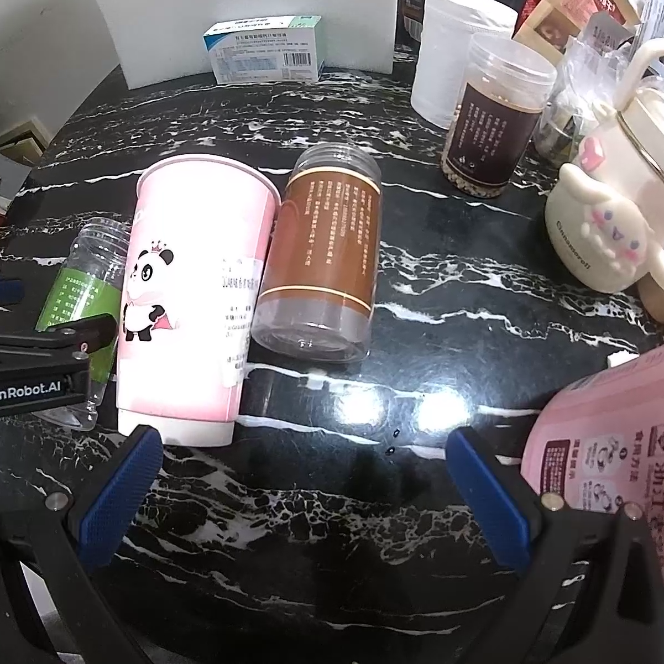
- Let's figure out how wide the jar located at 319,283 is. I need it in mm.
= 53
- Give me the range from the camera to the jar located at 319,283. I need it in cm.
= 14.9
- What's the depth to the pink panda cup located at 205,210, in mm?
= 150
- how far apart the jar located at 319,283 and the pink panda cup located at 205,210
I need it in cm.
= 6.4
